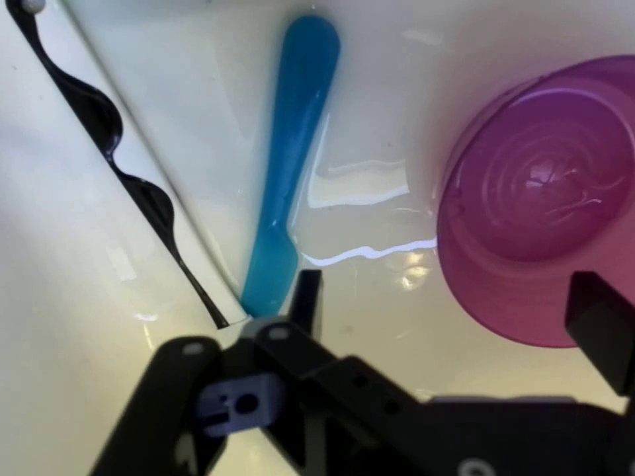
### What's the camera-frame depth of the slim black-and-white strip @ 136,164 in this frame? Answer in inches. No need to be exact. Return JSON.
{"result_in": 8}

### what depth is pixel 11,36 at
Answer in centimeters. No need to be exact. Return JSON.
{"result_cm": 19}

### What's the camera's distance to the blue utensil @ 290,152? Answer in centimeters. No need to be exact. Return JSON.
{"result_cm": 21}

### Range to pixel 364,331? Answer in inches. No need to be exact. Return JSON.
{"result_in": 10}

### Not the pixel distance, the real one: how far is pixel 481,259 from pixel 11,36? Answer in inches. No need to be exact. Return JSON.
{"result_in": 9}

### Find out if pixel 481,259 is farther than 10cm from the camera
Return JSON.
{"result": true}

